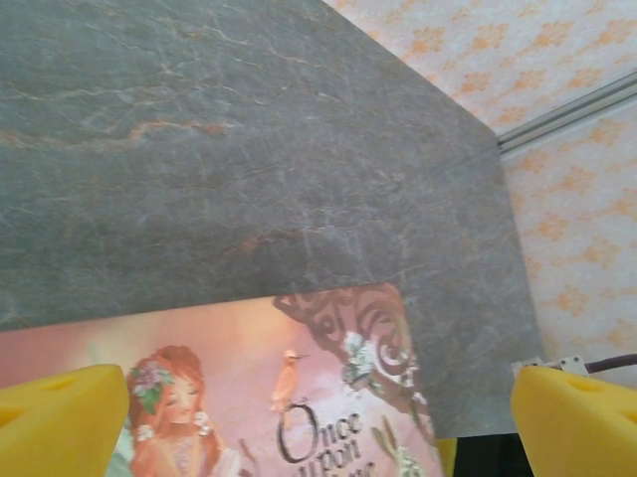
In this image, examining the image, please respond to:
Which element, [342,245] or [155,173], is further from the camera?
[342,245]

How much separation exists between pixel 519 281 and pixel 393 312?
0.47 metres

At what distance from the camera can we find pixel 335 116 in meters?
0.44

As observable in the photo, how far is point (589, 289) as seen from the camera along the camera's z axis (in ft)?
2.20

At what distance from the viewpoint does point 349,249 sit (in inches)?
15.31

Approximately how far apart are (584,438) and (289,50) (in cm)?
42.5

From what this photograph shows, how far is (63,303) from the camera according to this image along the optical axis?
0.22 m

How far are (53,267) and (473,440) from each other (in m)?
0.32

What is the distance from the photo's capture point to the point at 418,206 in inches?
19.63

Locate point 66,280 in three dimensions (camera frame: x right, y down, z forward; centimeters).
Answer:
(-14.1, 2.4, 22.1)

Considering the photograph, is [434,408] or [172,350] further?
[434,408]

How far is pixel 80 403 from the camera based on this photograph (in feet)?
0.25

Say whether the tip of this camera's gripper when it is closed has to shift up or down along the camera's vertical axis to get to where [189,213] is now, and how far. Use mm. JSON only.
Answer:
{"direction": "up", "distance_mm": 54}

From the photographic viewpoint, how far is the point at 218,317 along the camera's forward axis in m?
0.18

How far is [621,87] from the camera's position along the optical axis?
672 mm

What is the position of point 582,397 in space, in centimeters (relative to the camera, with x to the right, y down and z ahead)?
(5.1, 3.0, 7.4)

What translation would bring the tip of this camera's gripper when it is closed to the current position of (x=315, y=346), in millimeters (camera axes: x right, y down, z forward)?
(0, 25, 125)

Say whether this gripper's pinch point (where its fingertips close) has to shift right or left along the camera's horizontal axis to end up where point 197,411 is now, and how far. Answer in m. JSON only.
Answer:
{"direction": "left", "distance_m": 0.050}

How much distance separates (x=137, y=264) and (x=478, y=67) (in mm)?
619

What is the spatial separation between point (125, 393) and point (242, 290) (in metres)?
0.20

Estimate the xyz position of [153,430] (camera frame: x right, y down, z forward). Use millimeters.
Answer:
(-63, 75, 152)

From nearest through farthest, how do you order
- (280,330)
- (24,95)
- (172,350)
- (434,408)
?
(172,350), (280,330), (24,95), (434,408)

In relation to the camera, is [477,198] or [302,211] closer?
[302,211]

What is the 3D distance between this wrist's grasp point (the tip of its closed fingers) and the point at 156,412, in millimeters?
95

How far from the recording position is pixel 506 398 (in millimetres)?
507

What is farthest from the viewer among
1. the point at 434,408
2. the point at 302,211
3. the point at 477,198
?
the point at 477,198

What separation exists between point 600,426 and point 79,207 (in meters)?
0.26
